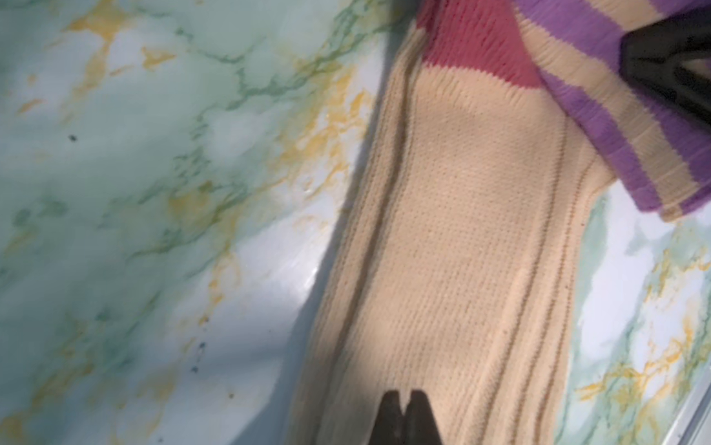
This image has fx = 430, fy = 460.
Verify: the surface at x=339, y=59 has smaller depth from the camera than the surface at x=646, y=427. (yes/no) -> yes
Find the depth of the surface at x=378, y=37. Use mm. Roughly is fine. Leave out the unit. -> 106
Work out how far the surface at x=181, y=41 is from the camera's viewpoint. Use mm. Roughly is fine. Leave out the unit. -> 90
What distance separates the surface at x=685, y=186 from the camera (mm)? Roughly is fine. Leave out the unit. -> 112
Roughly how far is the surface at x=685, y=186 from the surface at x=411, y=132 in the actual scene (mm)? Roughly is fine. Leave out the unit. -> 79
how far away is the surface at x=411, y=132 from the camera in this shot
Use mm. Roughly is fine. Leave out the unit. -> 108
